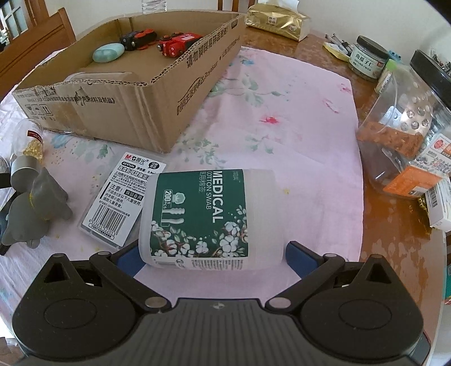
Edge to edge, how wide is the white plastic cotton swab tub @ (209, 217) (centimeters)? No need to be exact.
It's about 8 cm across.
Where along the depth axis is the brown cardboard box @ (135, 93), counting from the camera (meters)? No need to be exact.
About 0.12 m from the camera.
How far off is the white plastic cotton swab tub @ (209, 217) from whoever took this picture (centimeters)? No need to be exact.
Its depth is about 12 cm.
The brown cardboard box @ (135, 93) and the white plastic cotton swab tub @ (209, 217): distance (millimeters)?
Estimated: 94 mm.
